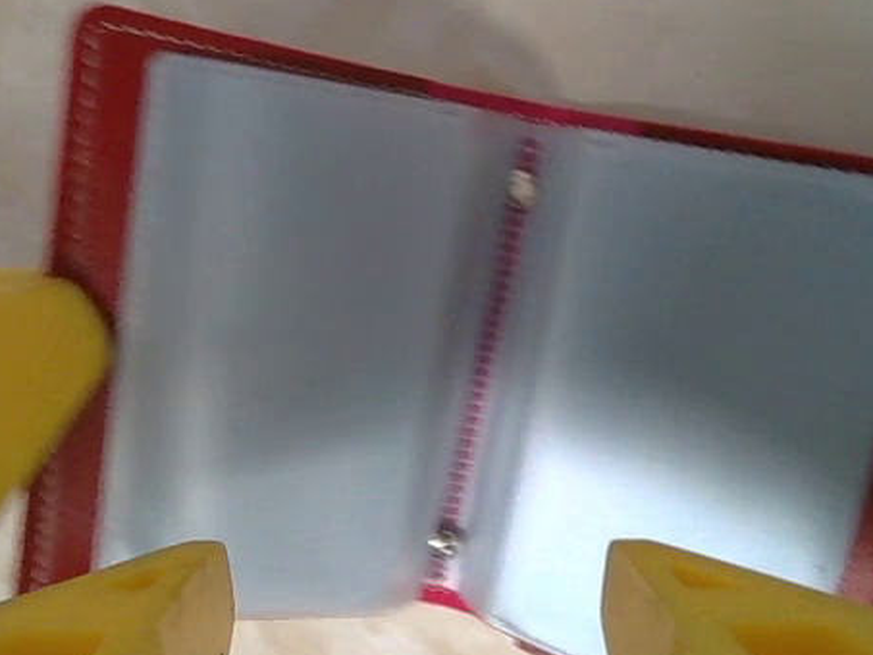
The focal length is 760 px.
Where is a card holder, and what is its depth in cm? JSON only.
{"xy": [318, 322], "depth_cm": 12.8}
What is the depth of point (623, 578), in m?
0.084
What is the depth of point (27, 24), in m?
0.228
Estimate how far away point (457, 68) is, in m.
0.152
